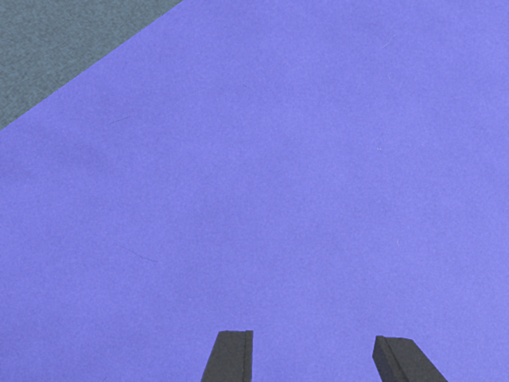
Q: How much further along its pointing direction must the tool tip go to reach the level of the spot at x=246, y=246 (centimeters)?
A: 6.8 cm
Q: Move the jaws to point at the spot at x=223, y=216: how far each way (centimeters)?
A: 3.4 cm to the left; 0.6 cm up
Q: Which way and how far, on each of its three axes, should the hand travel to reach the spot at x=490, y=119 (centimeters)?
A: 13.7 cm to the right; 4.7 cm up; 14.6 cm forward
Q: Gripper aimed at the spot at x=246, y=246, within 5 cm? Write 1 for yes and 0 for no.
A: 1
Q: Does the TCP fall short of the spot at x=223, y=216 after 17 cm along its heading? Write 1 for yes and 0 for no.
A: 0
